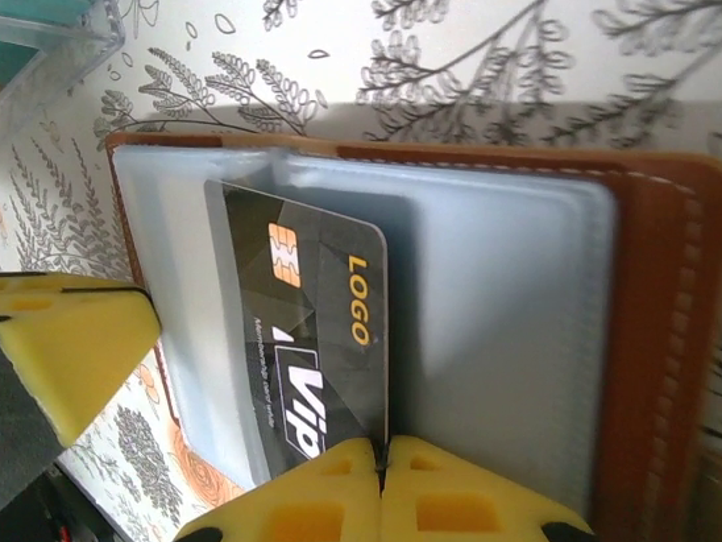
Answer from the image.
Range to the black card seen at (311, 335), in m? 0.10
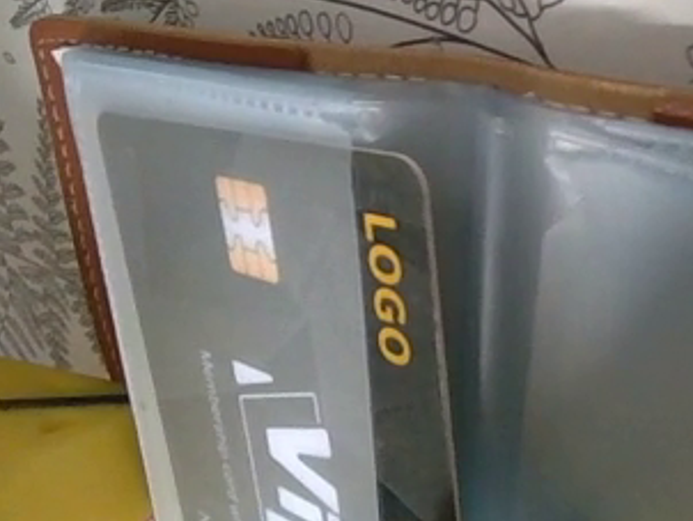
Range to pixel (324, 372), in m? 0.10
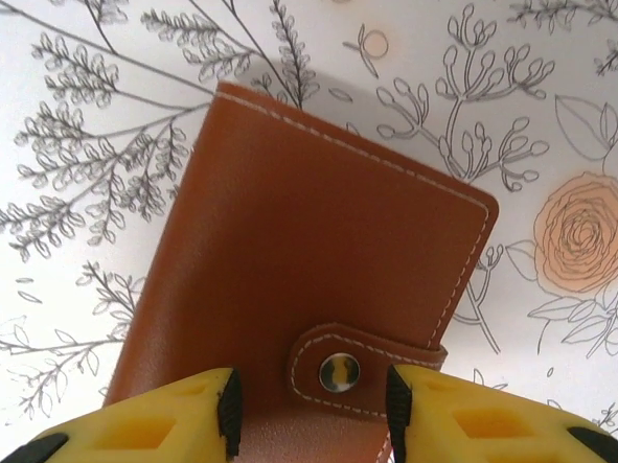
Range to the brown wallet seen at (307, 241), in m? 0.09
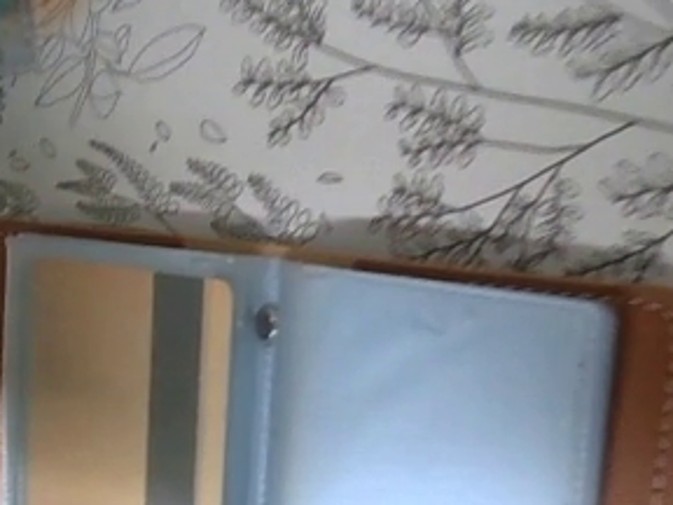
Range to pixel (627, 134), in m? 0.14
